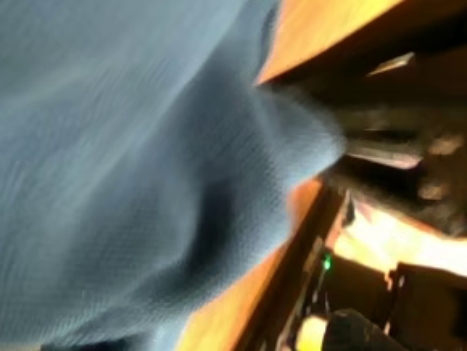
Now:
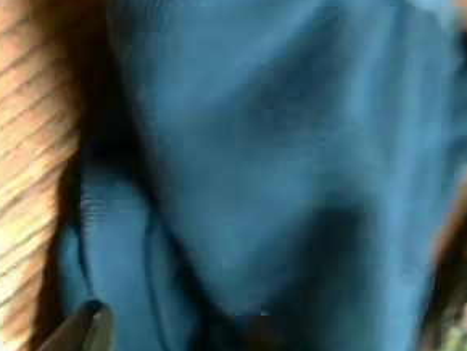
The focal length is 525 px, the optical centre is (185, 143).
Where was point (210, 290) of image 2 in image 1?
out of view
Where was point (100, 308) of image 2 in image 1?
on the gripper
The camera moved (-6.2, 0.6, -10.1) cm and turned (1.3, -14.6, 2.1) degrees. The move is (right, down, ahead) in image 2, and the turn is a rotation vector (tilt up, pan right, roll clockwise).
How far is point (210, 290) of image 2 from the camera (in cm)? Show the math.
Match in image 1: out of view, so can't triangulate
Depth ~ 14.6 cm
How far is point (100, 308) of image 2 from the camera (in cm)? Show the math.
Match in image 1: it moves with the camera, so can't triangulate
Depth ~ 9.0 cm
